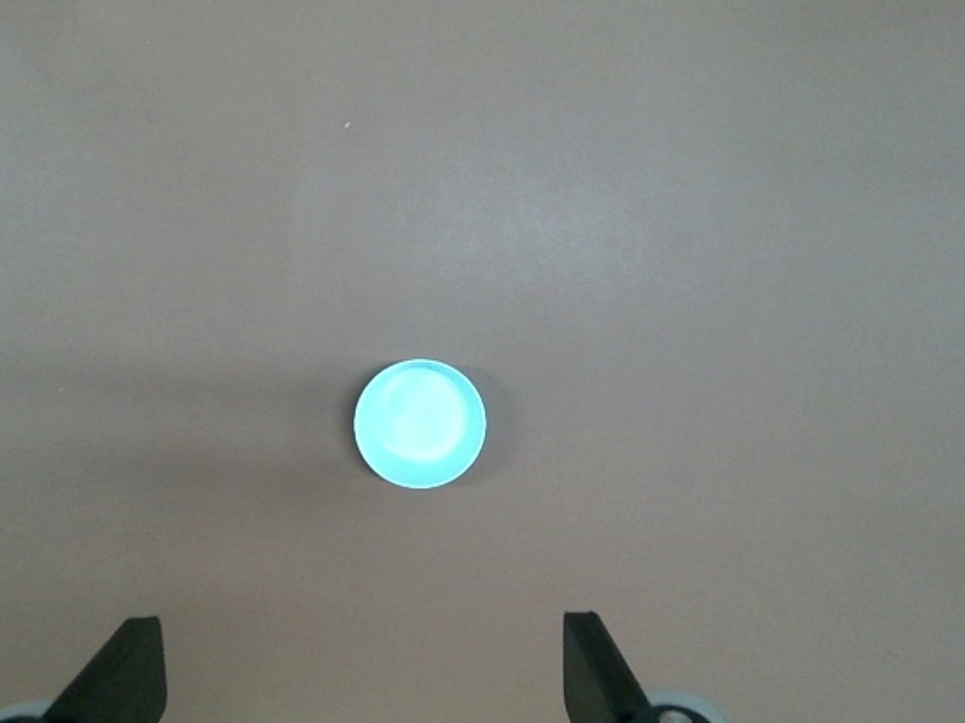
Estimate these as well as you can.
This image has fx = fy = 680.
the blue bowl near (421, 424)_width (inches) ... 5
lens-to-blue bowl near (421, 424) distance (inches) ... 26
